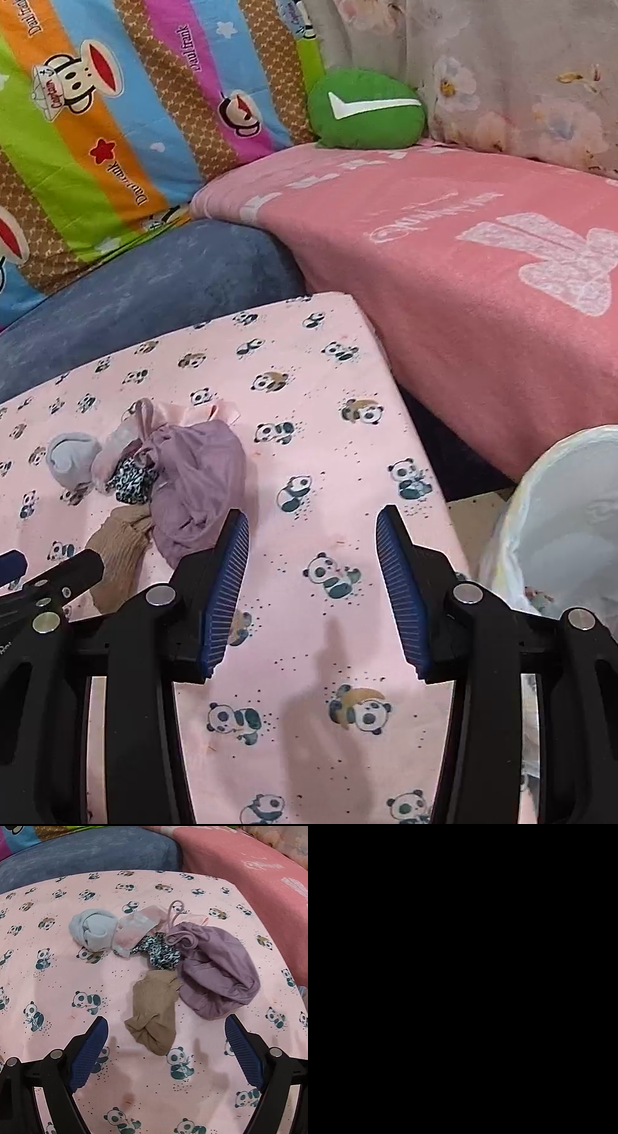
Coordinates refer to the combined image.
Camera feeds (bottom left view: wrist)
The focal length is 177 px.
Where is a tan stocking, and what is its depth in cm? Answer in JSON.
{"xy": [154, 1008], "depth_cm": 17.1}
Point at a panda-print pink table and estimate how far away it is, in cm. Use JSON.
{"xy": [33, 983], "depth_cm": 18.1}
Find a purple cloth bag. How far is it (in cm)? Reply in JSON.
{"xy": [217, 968], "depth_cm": 18.8}
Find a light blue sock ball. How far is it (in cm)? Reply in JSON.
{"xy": [94, 928], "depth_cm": 19.0}
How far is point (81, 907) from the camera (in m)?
0.264
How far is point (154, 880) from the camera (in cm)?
33.5
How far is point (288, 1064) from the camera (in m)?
0.060
